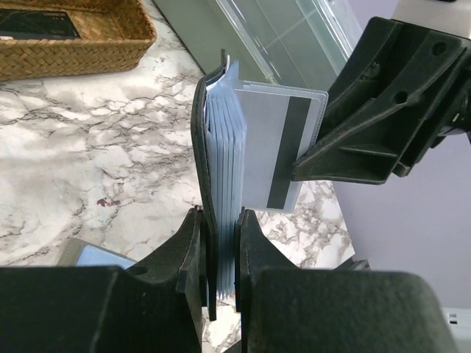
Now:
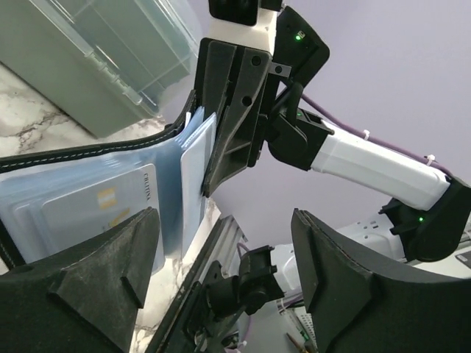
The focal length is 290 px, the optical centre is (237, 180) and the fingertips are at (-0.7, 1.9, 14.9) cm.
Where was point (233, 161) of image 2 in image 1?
[363, 168]
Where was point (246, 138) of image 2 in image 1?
[391, 148]
